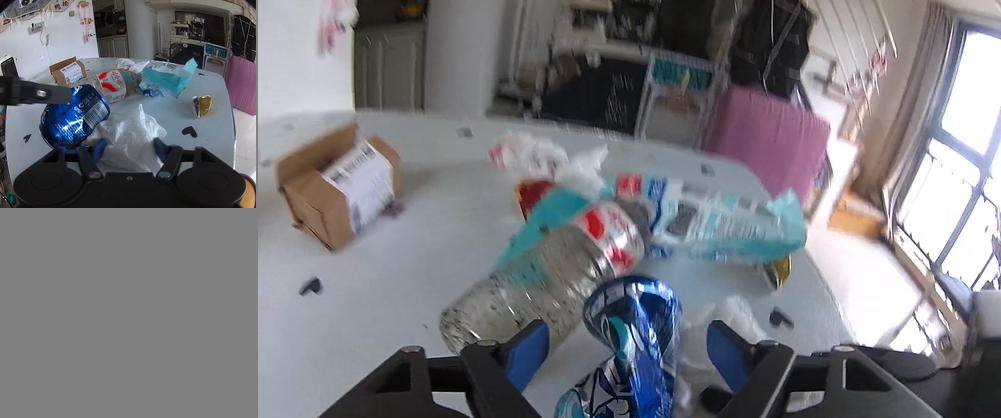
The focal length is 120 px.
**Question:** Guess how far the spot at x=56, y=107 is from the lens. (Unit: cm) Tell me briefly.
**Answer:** About 13.3 cm from the camera.

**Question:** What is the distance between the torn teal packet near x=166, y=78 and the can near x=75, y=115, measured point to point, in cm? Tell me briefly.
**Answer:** Just about 12.9 cm.

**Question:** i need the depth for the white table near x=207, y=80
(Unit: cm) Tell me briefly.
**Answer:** I'd say 34.7 cm.

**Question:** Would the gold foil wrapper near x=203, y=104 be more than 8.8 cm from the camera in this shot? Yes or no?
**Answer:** yes

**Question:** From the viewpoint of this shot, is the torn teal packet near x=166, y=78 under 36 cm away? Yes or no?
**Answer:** yes

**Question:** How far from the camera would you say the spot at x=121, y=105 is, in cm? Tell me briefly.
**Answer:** I'd say 25.4 cm.

